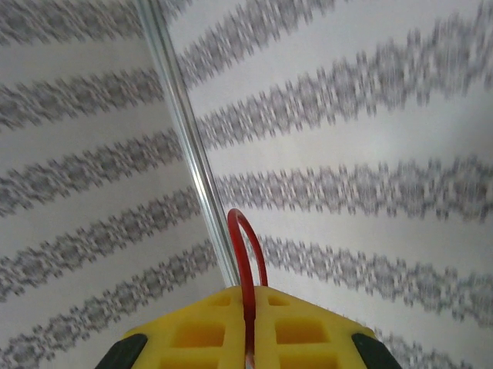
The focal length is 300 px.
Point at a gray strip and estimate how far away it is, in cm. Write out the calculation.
Position in the image: (58, 257)
Endpoints: (88, 226), (102, 257)
Span in pixels = √((102 − 88)² + (257 − 226)²) = 34 px
True span ≈ 6.6 cm
Distance from the camera = focal length × true span / span in pixels = 300 × 6.6 / 34 = 58.2 cm
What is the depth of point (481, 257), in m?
0.328
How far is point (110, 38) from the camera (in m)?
0.590
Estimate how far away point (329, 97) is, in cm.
40.6
